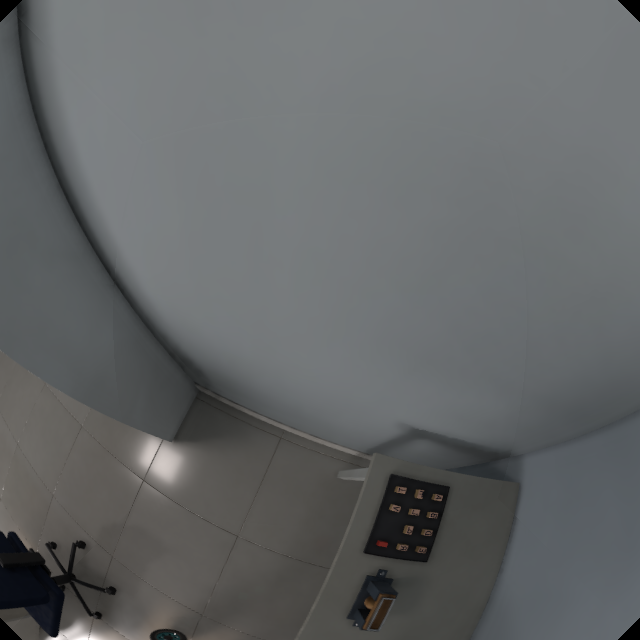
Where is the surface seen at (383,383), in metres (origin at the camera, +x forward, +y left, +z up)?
(0.491, -0.123, -0.123)

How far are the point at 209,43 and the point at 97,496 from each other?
1.930 m

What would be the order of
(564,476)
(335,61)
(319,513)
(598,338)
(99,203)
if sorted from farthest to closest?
(319,513)
(564,476)
(99,203)
(598,338)
(335,61)

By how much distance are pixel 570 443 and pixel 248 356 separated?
0.905 meters

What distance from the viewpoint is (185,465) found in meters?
1.135

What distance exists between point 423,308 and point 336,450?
3.966ft

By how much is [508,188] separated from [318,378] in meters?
0.513

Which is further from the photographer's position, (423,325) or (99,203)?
(99,203)

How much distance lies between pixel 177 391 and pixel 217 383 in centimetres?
28.9

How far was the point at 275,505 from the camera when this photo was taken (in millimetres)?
1086

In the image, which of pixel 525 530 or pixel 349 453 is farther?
pixel 349 453

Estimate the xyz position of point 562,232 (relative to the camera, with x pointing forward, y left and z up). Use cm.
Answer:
(15.2, -21.2, 7.7)

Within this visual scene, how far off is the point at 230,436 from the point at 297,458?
14.82 inches

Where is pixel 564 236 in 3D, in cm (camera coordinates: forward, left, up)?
(15.3, -21.7, 7.4)

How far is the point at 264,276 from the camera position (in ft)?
1.173

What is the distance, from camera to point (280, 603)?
0.760 m

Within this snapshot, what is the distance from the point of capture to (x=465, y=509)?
496 mm

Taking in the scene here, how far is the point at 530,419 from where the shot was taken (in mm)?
411

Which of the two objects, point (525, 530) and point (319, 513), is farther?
point (319, 513)

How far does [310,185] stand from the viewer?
223 mm

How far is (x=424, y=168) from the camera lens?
173 mm

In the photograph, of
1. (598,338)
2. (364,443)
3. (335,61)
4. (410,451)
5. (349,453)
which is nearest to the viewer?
(335,61)

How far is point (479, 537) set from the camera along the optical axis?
0.444 metres
